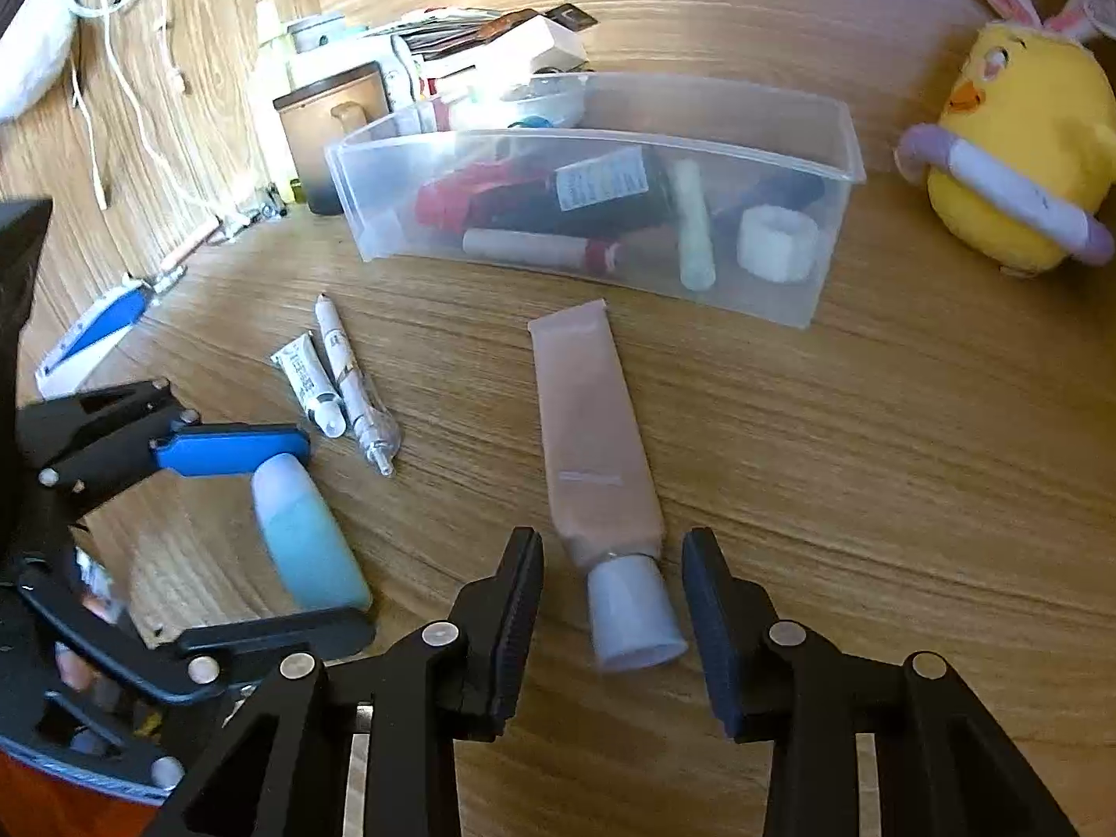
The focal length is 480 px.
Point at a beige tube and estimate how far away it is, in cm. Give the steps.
Location: (594, 438)
Edges: (549, 503), (651, 476)
Size in the image = √((651 - 549)² + (503 - 476)²) = 106 px
Physical size ≈ 3.0 cm
Distance = focal length · physical size / size in the image = 480 · 3.0 / 106 = 13.6 cm
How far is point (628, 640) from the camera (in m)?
0.099
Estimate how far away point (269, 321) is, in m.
0.226
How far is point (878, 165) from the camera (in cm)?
32.2
